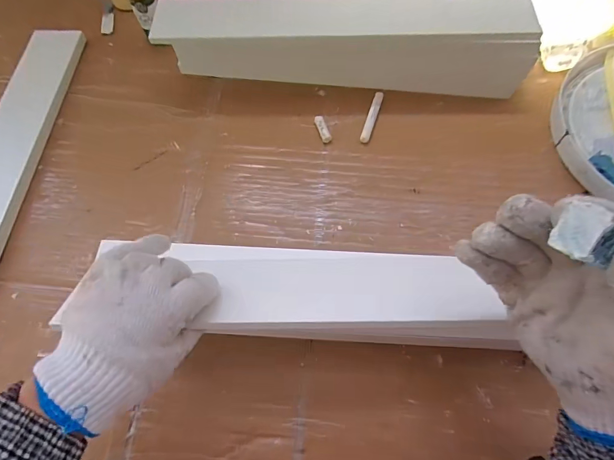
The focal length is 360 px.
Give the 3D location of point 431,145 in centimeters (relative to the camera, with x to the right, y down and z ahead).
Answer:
(17.9, -12.3, 51.5)

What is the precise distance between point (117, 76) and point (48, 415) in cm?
53.4

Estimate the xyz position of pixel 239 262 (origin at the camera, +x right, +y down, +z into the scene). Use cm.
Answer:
(-6.4, 3.1, 33.8)

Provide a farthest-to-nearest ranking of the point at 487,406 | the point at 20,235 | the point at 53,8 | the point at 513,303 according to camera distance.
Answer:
the point at 53,8, the point at 20,235, the point at 487,406, the point at 513,303

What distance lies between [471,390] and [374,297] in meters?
0.162

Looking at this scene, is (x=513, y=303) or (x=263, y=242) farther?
(x=263, y=242)

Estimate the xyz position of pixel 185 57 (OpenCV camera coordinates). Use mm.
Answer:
(-190, -269, 557)

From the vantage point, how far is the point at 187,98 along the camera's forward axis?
569 mm

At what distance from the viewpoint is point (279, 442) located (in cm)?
37.2

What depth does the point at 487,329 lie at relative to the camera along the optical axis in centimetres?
29.4

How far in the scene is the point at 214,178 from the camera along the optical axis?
0.500m

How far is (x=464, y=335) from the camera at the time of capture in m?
0.307

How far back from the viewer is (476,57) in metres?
0.537

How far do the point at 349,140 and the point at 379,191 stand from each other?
92mm

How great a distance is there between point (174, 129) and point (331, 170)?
0.247 m

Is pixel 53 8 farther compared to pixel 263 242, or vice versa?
pixel 53 8

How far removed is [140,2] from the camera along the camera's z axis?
542 millimetres

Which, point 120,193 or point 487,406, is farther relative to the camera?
point 120,193

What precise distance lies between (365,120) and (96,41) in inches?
19.00

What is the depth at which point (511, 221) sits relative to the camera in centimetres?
21.4

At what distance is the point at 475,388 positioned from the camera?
15.28 inches

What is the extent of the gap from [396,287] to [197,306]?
182mm

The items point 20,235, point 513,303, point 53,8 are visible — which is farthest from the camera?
point 53,8
